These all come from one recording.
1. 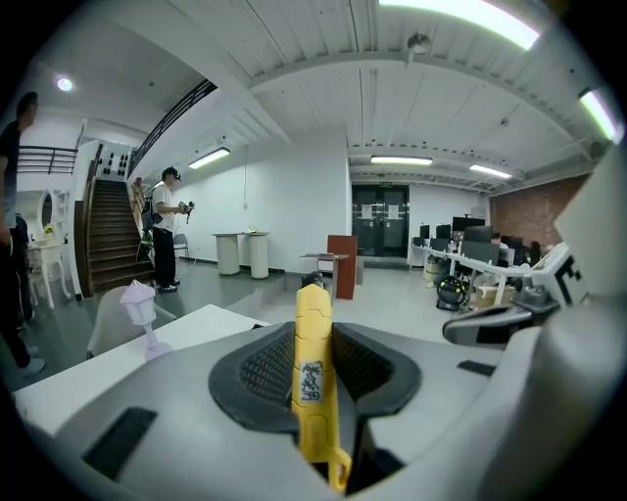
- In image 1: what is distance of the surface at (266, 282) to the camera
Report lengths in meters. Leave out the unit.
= 2.28
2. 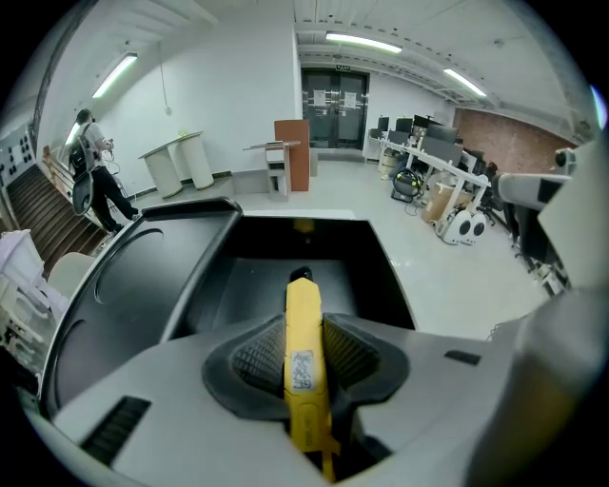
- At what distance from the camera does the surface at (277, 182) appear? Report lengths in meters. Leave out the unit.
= 1.92
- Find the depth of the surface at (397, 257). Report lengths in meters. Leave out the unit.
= 1.20
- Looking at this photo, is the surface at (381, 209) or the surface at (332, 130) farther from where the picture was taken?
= surface at (332, 130)
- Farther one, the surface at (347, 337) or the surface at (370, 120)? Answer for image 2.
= surface at (370, 120)
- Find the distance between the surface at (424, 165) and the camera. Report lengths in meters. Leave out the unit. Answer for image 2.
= 2.30
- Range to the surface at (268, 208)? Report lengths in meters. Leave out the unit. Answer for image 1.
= 2.64
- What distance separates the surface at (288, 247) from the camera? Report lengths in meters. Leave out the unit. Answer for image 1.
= 2.62
